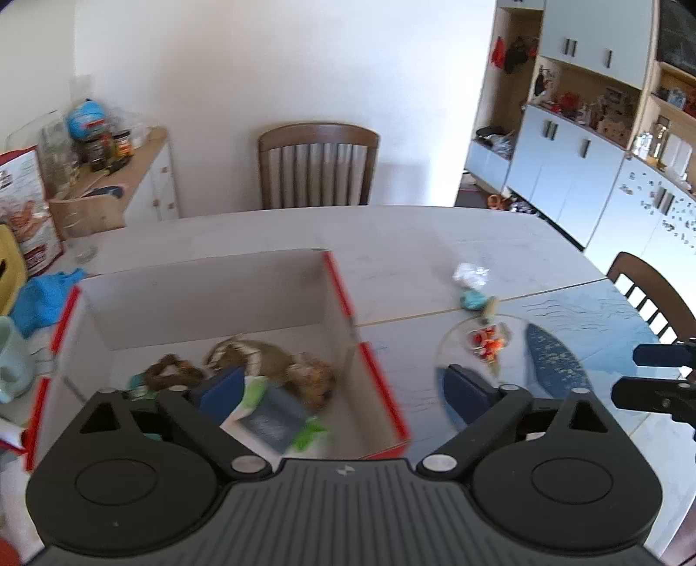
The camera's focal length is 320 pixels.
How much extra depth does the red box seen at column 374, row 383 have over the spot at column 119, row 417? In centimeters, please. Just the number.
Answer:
16.0
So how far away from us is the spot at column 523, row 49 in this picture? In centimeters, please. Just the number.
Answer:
210.3
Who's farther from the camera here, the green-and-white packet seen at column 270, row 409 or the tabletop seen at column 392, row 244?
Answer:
tabletop
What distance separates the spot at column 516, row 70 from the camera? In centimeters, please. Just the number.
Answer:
230.6
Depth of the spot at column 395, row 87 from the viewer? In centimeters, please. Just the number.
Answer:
109.6
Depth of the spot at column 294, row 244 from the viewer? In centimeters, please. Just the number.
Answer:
52.3
